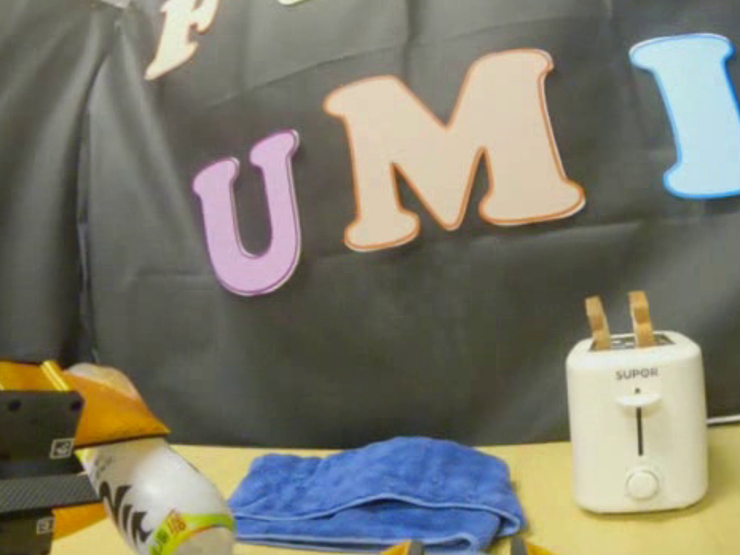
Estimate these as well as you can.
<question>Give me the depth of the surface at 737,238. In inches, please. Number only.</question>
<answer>25.3</answer>
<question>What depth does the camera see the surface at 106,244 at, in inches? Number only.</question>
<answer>47.9</answer>
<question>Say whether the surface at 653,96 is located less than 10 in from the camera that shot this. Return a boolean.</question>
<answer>false</answer>
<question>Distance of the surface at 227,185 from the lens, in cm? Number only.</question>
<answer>107.9</answer>
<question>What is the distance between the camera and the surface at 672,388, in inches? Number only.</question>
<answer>15.3</answer>
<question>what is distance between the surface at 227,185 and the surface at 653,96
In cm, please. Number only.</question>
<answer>85.8</answer>
